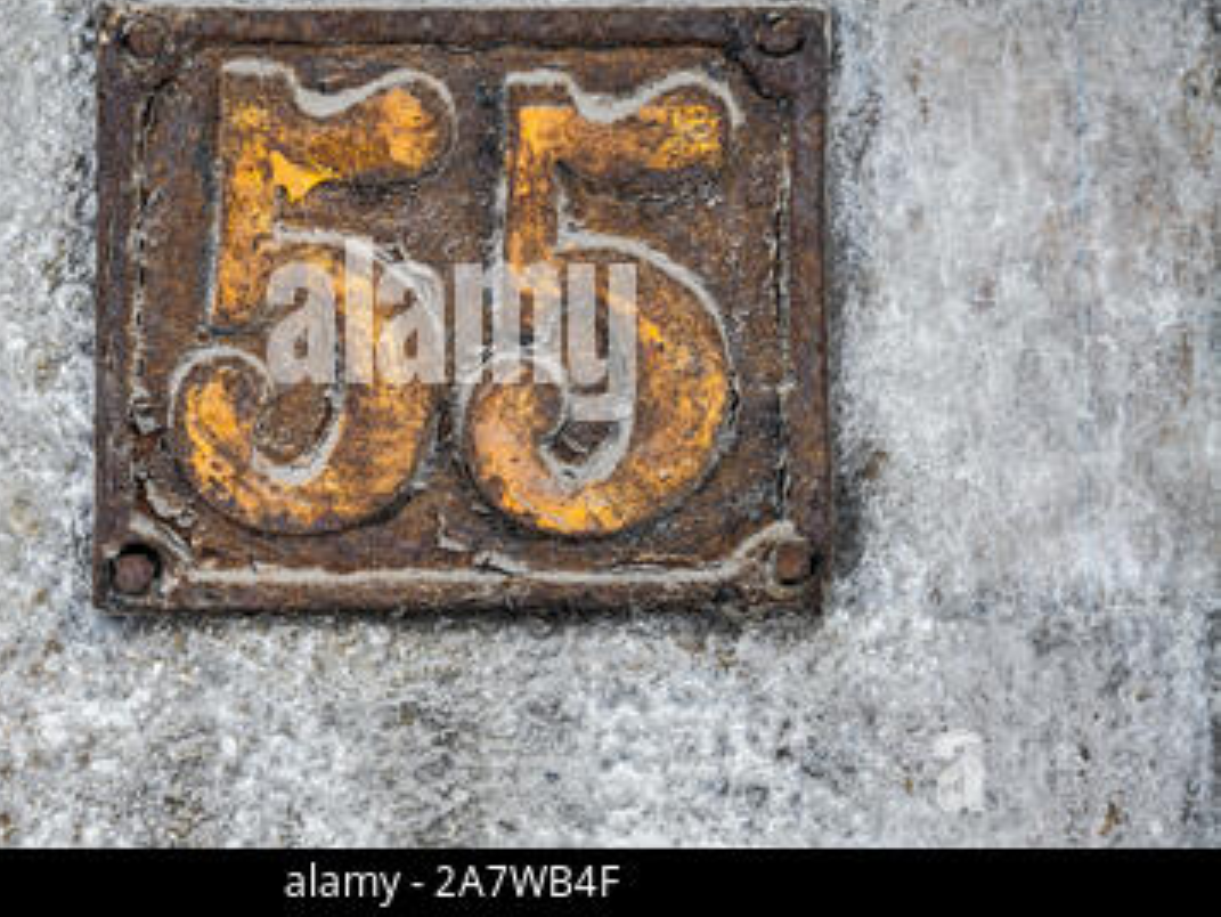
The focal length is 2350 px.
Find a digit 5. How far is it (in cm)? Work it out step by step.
Position in the image: (254, 251)
Edge pixels: (285, 532), (323, 94)
Apparent span = √((323 − 285)² + (532 − 94)²) = 440 px
True span ≈ 7.3 cm
Distance from the camera = focal length × true span ÷ apparent span = 2350 × 7.3 ÷ 440 = 39.0 cm
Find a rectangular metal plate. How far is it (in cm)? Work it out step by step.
Position in the image: (463, 306)
Edge pixels: (100, 313), (819, 306)
Apparent span = √((819 − 100)² + (313 − 306)²) = 719 px
True span ≈ 12.0 cm
Distance from the camera = focal length × true span ÷ apparent span = 2350 × 12.0 ÷ 719 = 39.2 cm
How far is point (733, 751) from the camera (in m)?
0.395
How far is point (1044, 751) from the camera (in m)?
0.395
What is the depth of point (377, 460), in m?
0.391
